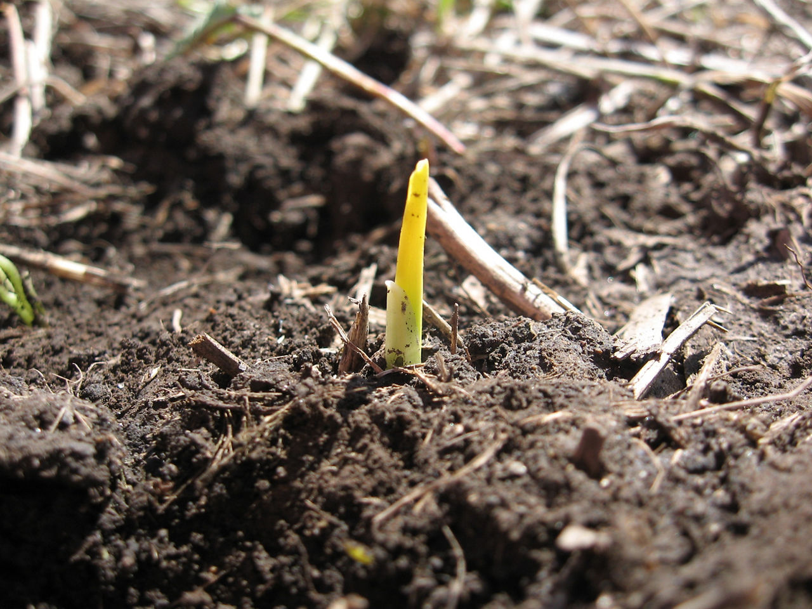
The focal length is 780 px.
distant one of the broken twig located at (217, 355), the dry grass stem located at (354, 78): the dry grass stem
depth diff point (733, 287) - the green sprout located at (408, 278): 0.040 m
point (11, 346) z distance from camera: 0.184 m
